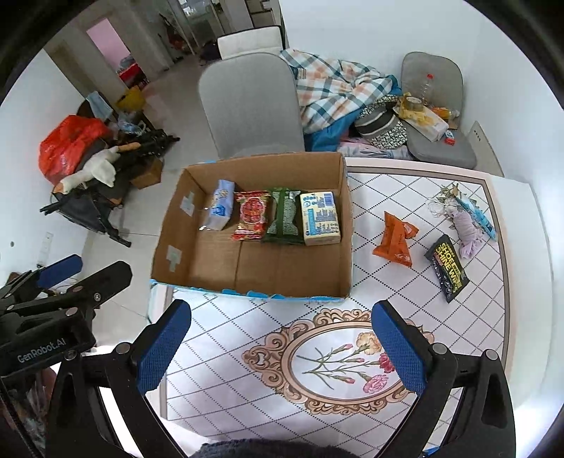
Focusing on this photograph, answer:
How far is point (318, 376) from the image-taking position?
0.334m

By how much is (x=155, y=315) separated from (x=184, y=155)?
1631 millimetres

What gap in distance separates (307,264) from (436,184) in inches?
14.68

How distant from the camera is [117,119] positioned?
145.8 centimetres

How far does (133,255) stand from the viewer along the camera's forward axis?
1.415 metres

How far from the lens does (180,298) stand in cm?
44.0

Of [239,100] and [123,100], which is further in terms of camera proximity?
[123,100]

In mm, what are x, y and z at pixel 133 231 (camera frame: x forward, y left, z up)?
(1496, 1200, 59)

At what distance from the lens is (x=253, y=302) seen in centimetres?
40.7

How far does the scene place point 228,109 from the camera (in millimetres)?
745

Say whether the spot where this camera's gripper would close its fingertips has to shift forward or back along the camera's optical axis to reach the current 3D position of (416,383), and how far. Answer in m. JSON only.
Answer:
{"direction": "back", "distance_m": 0.073}

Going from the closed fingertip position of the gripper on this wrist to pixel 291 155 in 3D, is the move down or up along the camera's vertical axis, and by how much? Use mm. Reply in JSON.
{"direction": "up", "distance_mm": 190}

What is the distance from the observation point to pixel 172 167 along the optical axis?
1.648 m

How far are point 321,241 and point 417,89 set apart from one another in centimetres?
105.3

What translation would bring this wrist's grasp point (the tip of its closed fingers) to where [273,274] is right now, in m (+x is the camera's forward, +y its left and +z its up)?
(0.279, 0.013, -0.031)

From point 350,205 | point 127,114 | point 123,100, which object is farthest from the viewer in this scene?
point 123,100

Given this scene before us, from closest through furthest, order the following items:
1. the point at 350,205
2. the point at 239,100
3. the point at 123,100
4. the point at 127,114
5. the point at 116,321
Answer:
the point at 350,205 → the point at 239,100 → the point at 116,321 → the point at 127,114 → the point at 123,100

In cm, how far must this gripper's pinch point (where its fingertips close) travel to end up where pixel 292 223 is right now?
26.9

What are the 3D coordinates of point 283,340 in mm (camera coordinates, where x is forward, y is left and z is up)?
(371, -7, -187)

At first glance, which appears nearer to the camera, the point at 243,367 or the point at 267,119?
the point at 243,367

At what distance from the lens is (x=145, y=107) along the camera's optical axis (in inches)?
94.22

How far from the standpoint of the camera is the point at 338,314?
36.9 cm

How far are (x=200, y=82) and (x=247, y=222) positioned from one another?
25.64 inches

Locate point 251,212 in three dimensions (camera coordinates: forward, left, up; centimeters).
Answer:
(44.0, 5.7, 5.3)

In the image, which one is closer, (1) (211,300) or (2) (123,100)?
(1) (211,300)

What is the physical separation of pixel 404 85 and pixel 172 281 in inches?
50.11

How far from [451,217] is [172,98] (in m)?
3.234
